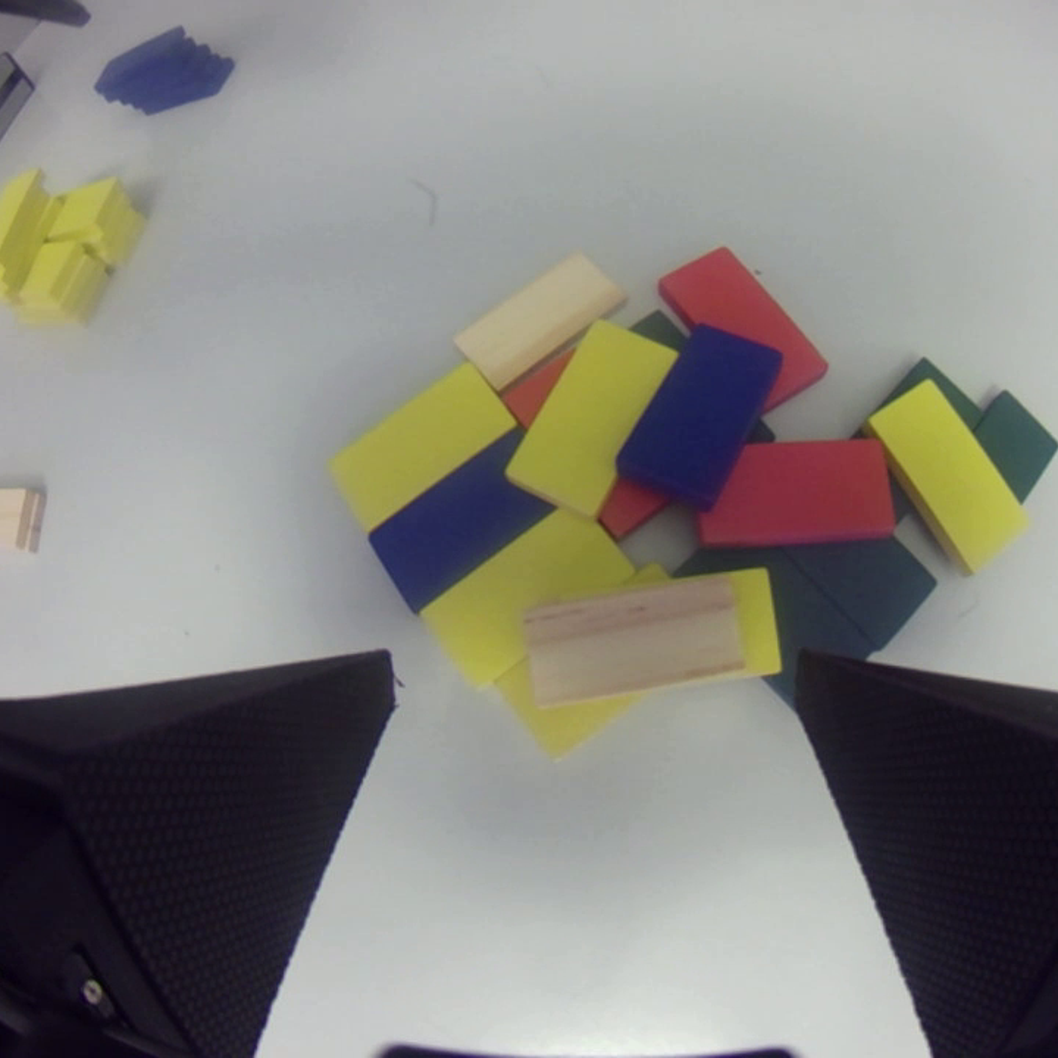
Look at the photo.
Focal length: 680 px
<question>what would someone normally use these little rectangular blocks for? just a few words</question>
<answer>stacking and building</answer>
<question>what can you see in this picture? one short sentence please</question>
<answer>there's a pile of yellow, blue, red, dark green and plain wood blocks on a white surface, some more blocks off to the left, and two black gripper fingers.</answer>
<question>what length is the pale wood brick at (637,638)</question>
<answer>0.040 m.</answer>
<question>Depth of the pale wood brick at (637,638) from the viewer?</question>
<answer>Roughly 0.124 m.</answer>
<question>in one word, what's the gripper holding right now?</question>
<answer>nothing</answer>
